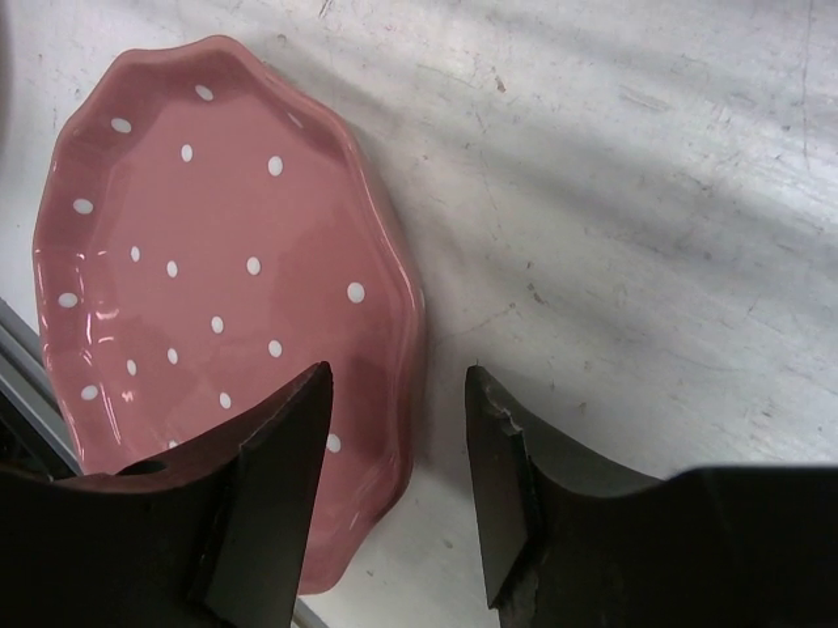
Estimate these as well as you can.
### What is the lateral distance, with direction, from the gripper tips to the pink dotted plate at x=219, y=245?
Left: 6.6 centimetres.

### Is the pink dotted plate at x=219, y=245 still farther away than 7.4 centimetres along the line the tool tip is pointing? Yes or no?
No.

